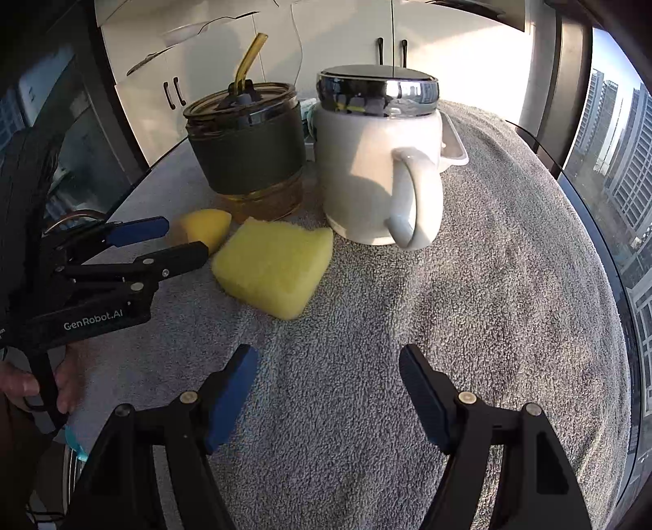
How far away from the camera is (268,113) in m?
0.128

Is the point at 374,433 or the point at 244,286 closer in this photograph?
the point at 374,433

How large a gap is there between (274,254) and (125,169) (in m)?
1.306

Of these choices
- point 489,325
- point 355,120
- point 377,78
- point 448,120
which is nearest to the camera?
point 377,78

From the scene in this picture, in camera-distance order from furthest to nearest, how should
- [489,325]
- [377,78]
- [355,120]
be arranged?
[489,325]
[355,120]
[377,78]

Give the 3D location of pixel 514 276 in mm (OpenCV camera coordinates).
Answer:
(145, -5, 155)

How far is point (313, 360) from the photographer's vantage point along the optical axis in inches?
5.46

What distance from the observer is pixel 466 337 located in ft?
0.447

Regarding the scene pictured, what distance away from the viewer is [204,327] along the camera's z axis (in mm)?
156

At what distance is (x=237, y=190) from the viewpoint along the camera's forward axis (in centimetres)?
16.6

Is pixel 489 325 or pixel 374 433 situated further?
pixel 489 325

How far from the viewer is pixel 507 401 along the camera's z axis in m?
0.108

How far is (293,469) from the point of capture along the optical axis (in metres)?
0.104

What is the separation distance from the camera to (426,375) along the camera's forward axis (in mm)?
86

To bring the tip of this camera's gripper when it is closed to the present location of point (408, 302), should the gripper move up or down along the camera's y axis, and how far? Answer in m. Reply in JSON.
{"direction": "up", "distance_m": 0.024}

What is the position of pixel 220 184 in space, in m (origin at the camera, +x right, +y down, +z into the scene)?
(-0.079, -0.073, 0.165)

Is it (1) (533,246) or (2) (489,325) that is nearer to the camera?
(2) (489,325)

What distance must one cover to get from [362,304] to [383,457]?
9.4 centimetres

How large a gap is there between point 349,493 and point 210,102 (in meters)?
0.279

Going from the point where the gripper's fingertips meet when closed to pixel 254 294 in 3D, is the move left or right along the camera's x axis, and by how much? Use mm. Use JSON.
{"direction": "left", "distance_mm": 44}

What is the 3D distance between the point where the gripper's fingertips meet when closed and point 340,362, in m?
0.013

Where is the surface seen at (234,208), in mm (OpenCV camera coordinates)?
(-75, -61, 188)

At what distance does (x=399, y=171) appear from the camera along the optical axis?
0.415ft

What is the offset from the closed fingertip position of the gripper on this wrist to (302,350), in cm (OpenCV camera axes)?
(-1.5, 0.2, 1.2)

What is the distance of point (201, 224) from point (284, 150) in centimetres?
8.3

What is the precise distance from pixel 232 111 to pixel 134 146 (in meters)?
1.254
